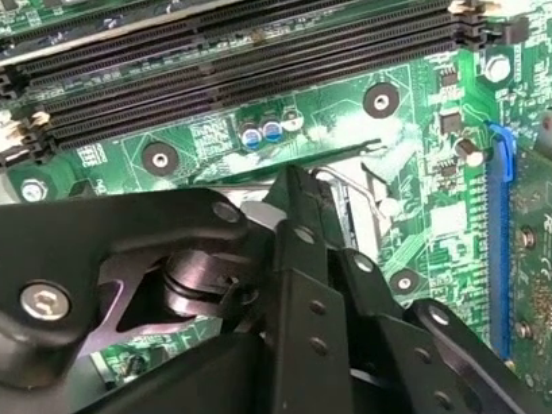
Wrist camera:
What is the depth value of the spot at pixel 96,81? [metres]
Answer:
approximately 0.164 m
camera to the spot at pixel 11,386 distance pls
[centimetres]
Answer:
approximately 6.8 cm
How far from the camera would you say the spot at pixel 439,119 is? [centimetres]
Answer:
approximately 18.4 cm
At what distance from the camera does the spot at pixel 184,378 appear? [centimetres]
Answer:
approximately 7.4 cm
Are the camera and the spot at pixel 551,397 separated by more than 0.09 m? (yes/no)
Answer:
yes
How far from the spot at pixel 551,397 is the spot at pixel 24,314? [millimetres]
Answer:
approximately 190 mm
